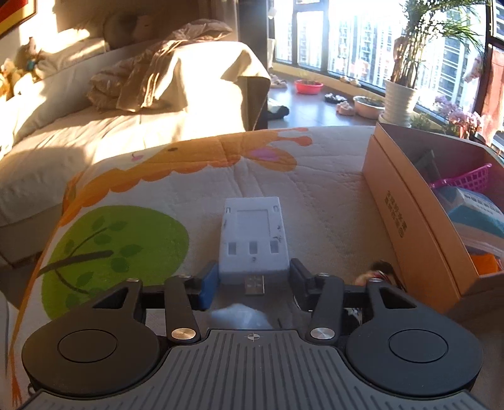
Q: Give me the width of the white charger block seen at [254, 238], please. Tell me briefly.
A: The white charger block seen at [254, 238]: about 43 millimetres.
Q: At what distance from the camera does the white charger block seen at [254, 238] appear? Tell me briefly.
A: Estimated at 152 millimetres.
Q: I'd like the distance from the camera to the cardboard box seen at [406, 227]. Tell me briefly.
A: Roughly 157 millimetres.
Q: Let me know the depth of the printed mat seen at [315, 202]. Tell me briefly.
A: Approximately 226 millimetres.
Q: What is the distance between the printed mat seen at [315, 202] and the cardboard box seen at [406, 227], measured point to point? Tell me briefly.
A: About 94 millimetres.
